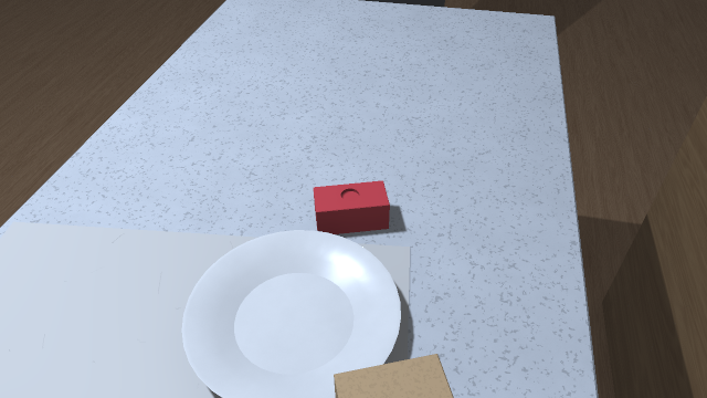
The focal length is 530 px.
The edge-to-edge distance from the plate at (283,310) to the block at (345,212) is 1.2 cm.
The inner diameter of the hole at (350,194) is 1.7 cm.
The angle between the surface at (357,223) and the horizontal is 90°.
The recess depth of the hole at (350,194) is 0.3 cm.
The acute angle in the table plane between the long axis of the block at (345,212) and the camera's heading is 83°.
